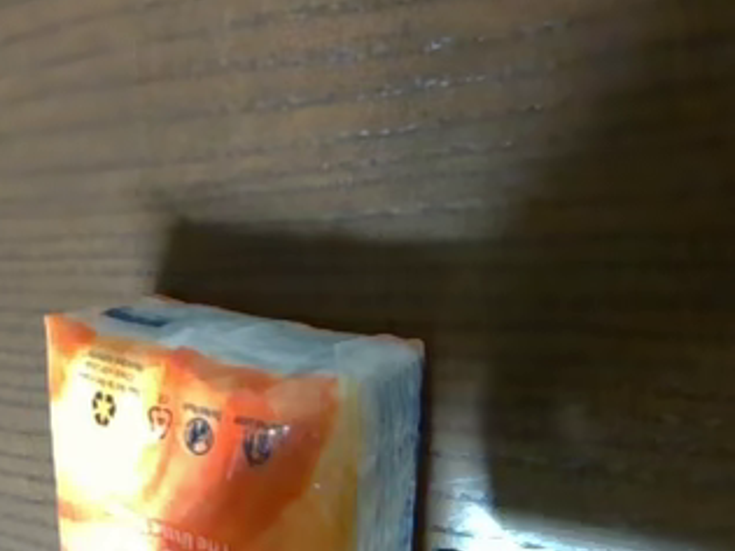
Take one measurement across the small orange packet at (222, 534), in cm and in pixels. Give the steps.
Actual size ≈ 5.1 cm
Edges: (59, 534), (414, 534)
Apparent size = 414 − 59 = 355 px
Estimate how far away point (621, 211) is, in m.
0.091
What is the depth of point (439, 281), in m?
0.104
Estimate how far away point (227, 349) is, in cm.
9.6
